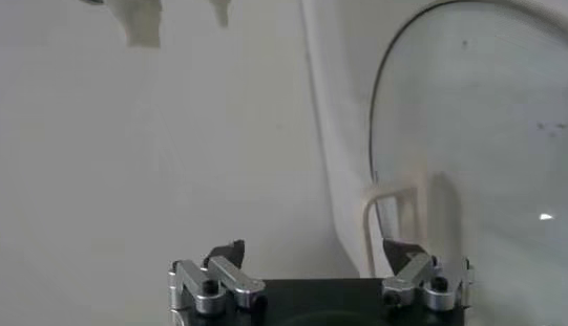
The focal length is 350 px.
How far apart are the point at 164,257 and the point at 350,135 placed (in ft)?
1.377

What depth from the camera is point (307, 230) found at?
664 mm

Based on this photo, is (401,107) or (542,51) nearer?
(542,51)

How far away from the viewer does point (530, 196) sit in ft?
0.546

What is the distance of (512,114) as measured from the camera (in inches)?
6.59

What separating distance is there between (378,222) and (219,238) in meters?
0.338

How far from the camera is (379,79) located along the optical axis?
0.316m

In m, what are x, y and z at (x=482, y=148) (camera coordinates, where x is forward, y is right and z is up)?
(0.194, 0.115, 0.008)

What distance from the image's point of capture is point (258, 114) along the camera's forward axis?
0.595 m

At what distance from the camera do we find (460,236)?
235mm

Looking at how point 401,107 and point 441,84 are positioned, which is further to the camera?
point 401,107

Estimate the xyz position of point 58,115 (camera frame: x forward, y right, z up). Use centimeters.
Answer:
(55.2, -35.5, 7.4)

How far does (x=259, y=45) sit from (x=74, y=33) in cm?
27.8

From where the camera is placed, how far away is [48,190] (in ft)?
1.904

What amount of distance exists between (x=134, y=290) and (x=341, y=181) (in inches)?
17.33

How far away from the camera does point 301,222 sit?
65.8cm

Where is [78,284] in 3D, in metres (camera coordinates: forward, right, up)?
(0.632, -0.373, -0.221)

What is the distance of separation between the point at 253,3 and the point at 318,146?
0.259 m

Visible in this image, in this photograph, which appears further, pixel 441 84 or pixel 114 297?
pixel 114 297

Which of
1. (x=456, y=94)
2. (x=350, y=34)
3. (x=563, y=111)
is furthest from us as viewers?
(x=350, y=34)

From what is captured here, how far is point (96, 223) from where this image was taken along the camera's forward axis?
60.6 cm

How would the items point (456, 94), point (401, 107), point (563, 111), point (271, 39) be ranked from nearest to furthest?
point (563, 111) → point (456, 94) → point (401, 107) → point (271, 39)

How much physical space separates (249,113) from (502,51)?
459 mm
